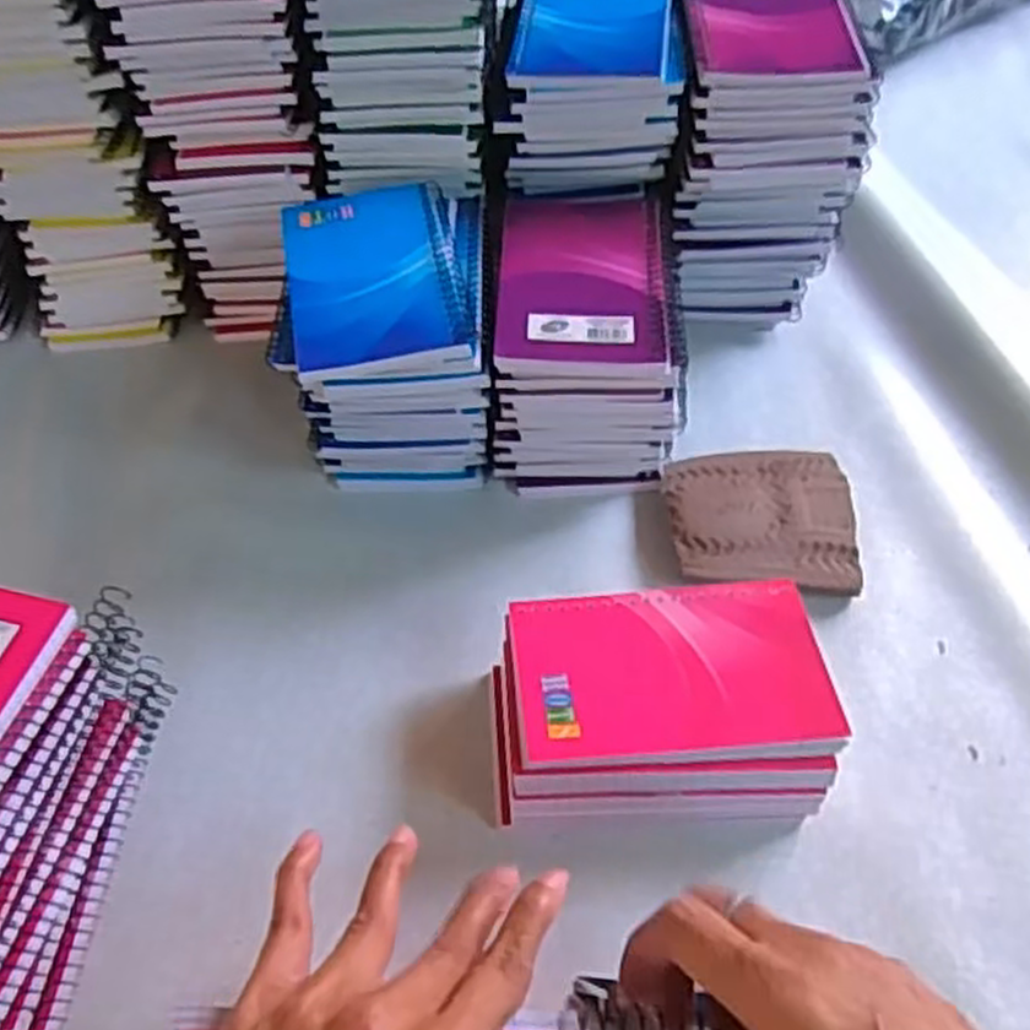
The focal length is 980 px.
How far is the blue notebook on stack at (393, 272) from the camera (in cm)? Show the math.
Edge pixels: (385, 188), (385, 378)
Real span ≈ 9.6 cm
Apparent span = 378 - 188 = 190 px
Distance from the camera = focal length · real span / apparent span = 980 · 9.6 / 190 = 49.5 cm
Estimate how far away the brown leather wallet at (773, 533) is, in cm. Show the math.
Edge pixels: (668, 523), (856, 523)
Real span ≈ 9.8 cm
Apparent span = 856 - 668 = 188 px
Distance from the camera = focal length · real span / apparent span = 980 · 9.8 / 188 = 51.1 cm
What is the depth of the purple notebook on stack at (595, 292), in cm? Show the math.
Edge pixels: (583, 199), (583, 382)
Real span ≈ 9.4 cm
Apparent span = 382 - 199 = 183 px
Distance from the camera = focal length · real span / apparent span = 980 · 9.4 / 183 = 50.3 cm
